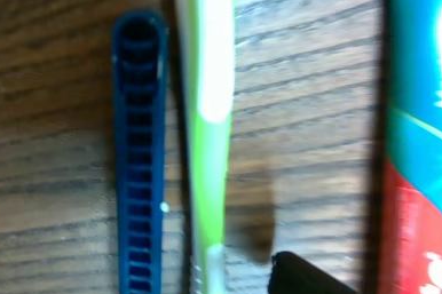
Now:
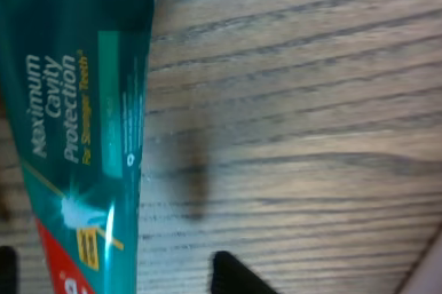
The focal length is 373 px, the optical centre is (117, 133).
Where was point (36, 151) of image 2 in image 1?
[440, 104]
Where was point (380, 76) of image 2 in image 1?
out of view
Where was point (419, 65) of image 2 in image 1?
out of view
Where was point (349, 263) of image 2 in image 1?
out of view
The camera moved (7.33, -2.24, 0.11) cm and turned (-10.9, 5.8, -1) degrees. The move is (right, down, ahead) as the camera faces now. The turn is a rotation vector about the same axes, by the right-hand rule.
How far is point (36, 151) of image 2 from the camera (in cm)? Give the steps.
Match in image 1: (440, 104)
Lens distortion: too large to triangulate
Depth by eye: about 7.5 cm
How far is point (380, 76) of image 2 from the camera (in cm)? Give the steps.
Match in image 1: out of view, so can't triangulate
Depth by eye: about 8.4 cm
